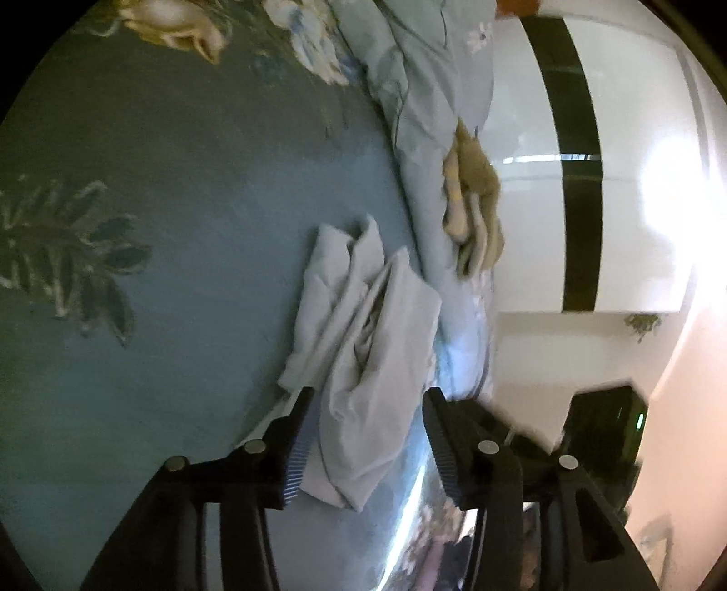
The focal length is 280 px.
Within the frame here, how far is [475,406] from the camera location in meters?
0.17

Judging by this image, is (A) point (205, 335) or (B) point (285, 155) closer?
(A) point (205, 335)

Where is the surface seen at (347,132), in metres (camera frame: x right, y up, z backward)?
(-0.021, 0.211, -0.275)

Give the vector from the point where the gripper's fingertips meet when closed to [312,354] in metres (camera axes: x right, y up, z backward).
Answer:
(-0.041, 0.003, -0.080)

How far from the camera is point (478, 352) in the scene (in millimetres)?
736

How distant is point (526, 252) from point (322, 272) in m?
1.73

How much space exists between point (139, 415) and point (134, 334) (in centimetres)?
4.1

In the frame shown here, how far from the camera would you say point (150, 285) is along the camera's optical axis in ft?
0.36

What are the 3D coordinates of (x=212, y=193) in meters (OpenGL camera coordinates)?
(-0.095, 0.074, -0.142)

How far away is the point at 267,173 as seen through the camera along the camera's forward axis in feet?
0.60

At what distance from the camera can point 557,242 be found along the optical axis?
1394mm

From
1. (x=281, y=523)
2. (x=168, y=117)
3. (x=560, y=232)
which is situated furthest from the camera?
(x=560, y=232)

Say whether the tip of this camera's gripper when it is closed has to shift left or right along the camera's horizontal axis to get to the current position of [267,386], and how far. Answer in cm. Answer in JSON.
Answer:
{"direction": "left", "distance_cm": 7.0}

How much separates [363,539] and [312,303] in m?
0.33

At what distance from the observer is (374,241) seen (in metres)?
0.28

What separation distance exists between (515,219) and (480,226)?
1.28 metres

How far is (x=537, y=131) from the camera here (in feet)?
3.32

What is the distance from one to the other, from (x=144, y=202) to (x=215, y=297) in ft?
0.24

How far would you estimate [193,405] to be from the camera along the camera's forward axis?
0.13 metres

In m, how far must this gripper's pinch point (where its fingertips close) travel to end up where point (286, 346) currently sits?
0.10

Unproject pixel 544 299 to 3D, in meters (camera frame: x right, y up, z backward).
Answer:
(1.278, 0.096, -1.698)

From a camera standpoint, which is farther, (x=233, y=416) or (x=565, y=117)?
(x=565, y=117)

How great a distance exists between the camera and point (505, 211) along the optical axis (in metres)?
1.43

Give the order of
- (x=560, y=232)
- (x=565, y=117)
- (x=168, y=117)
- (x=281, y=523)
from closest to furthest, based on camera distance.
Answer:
(x=168, y=117) → (x=281, y=523) → (x=565, y=117) → (x=560, y=232)

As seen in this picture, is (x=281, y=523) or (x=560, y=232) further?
(x=560, y=232)

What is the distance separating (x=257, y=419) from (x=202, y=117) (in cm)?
21.0

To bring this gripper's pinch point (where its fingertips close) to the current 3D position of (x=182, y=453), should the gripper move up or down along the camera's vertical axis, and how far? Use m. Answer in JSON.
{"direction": "down", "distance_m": 0.045}
